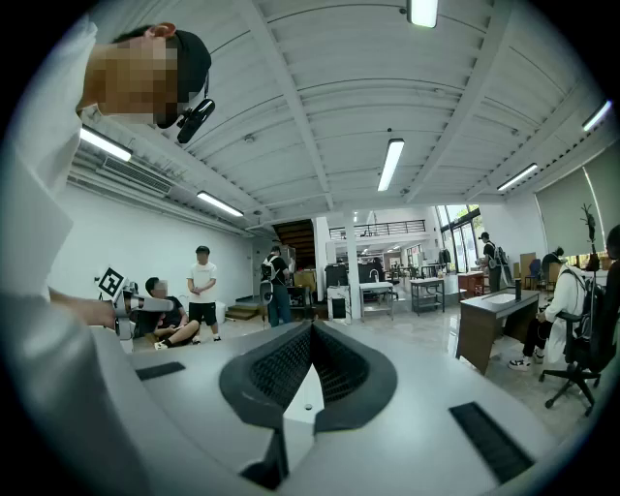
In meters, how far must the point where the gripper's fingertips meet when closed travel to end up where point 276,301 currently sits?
2.818

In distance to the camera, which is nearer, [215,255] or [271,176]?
[271,176]

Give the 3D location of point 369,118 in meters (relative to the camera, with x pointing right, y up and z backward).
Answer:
(0.688, 1.528, -1.293)

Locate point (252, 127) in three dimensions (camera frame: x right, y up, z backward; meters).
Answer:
(-0.696, 1.452, -1.365)

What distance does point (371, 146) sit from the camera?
174.1 cm

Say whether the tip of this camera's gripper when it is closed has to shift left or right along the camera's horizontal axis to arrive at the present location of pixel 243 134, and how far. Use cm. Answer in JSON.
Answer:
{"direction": "left", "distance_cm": 82.7}

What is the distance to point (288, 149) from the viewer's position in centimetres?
180.2

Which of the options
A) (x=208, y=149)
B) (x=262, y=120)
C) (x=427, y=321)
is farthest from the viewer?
(x=427, y=321)

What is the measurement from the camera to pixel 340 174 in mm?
2428

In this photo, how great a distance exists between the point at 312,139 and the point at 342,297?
271.4cm

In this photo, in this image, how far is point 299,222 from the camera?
170.78 inches

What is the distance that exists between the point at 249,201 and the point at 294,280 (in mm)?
2195

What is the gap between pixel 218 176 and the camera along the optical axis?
2.063 m

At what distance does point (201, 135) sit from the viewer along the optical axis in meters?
1.275

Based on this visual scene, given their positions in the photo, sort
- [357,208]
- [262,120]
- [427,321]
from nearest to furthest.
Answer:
[262,120] < [427,321] < [357,208]

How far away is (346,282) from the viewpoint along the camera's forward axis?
3554 millimetres

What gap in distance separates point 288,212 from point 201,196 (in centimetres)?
215.8

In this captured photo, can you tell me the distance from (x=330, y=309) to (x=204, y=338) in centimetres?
252.4

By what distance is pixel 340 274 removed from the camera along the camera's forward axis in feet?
11.691

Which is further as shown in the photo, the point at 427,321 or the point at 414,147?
the point at 427,321

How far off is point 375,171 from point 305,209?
1.915 metres

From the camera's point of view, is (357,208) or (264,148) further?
(357,208)

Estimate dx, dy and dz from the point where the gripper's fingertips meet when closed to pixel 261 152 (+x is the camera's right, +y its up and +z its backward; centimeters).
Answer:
(-70.3, 143.5, -169.3)

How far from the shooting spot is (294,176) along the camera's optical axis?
2449 mm

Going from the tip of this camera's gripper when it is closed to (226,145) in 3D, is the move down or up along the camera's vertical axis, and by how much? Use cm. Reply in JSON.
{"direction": "up", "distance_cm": 145.3}

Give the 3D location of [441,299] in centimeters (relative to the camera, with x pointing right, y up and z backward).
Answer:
(308.4, -120.2, -264.8)

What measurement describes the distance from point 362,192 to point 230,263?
13.731 ft
